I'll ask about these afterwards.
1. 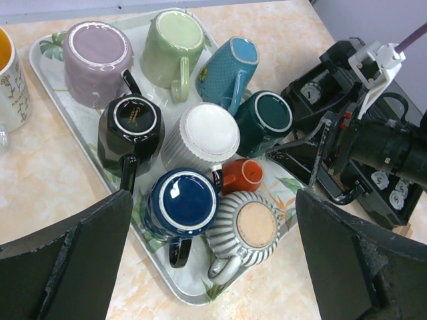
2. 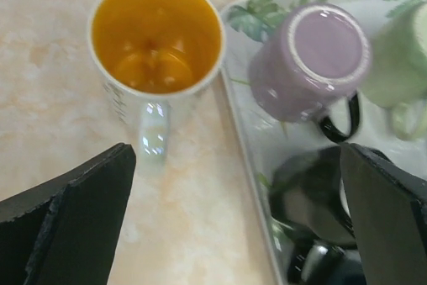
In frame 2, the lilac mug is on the right.
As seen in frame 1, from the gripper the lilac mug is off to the left.
